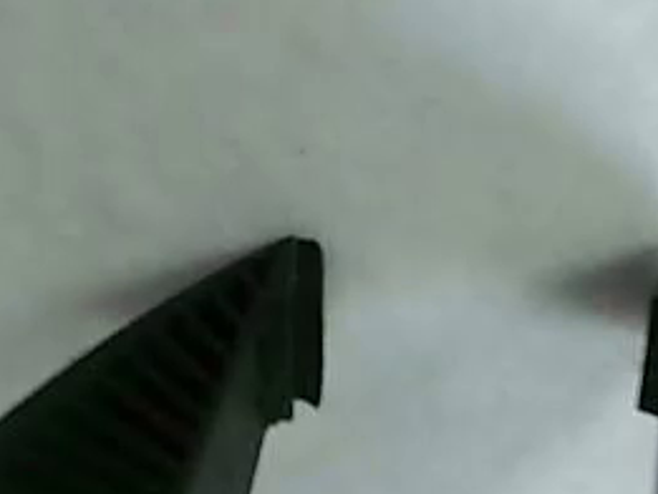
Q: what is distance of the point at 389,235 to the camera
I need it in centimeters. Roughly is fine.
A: The point at 389,235 sits 12cm from the camera.
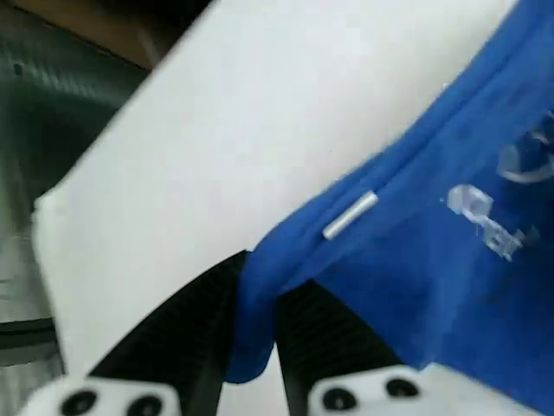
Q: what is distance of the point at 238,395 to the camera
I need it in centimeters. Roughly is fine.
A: The point at 238,395 sits 37cm from the camera.
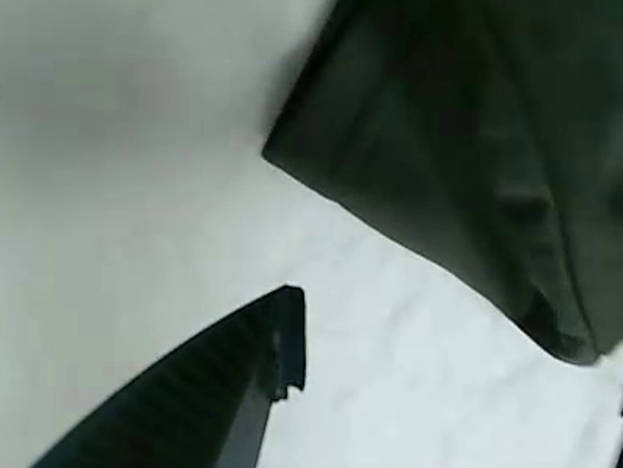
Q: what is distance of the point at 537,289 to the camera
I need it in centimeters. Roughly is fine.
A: The point at 537,289 sits 17cm from the camera.
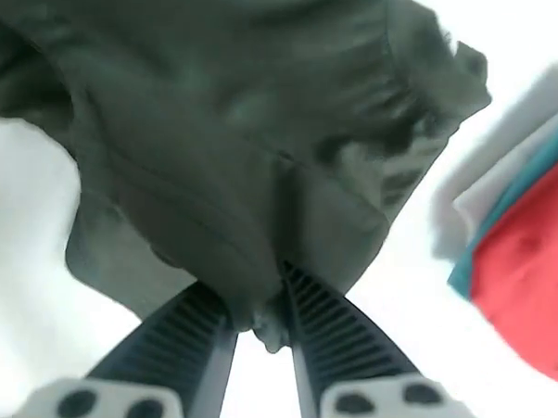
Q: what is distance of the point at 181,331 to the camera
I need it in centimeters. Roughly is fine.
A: The point at 181,331 sits 10cm from the camera.
